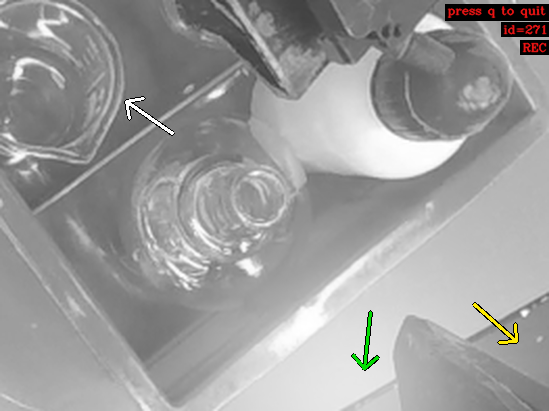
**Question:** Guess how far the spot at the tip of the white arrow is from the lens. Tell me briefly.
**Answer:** Estimated at 36 cm.

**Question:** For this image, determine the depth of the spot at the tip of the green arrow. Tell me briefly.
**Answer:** Roughly 39 cm.

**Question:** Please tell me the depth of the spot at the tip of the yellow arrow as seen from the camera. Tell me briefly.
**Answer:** Maybe 42 cm.

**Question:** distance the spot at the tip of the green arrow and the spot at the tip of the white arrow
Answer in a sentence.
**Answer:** The distance is about 17 cm.

